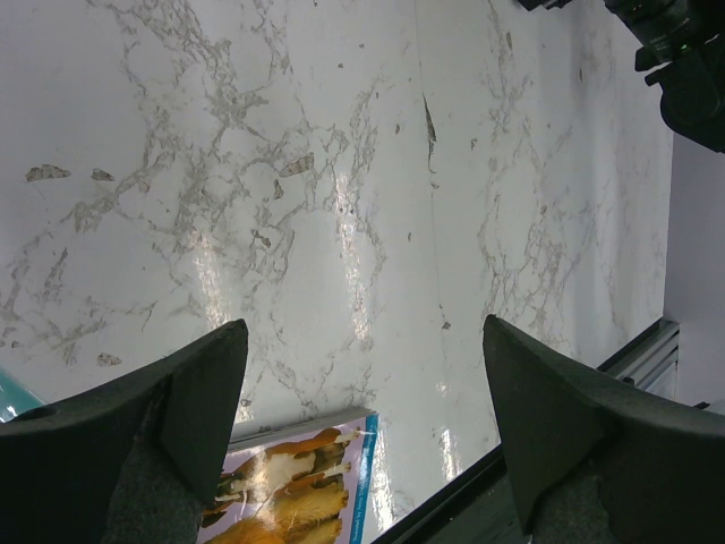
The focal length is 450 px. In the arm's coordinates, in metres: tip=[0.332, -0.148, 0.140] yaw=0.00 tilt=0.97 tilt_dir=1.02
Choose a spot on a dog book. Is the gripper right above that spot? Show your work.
Dog book: pixel (292, 486)
Spot straight below the gripper: (227, 288)
Error right in the image ≈ 0.036 m
Error up in the image ≈ -0.131 m
Image right, in the arm's axes = (cos(yaw), sin(yaw)) = (cos(0.00), sin(0.00)) = (1.000, 0.000)
Image up, in the arm's axes = (-sin(yaw), cos(yaw)) = (0.000, 1.000)
Move = error right × image right + error up × image up = 0.036 × (1.000, 0.000) + (-0.131) × (0.000, 1.000) = (0.036, -0.131) m
Goal = tip + move = (0.332, -0.148) + (0.036, -0.131) = (0.368, -0.279) m
Length of the move = √(0.036² + (-0.131)²) = 0.136 m
Lined up (within 0.02 m)? 0.136 ≥ 0.02, so no
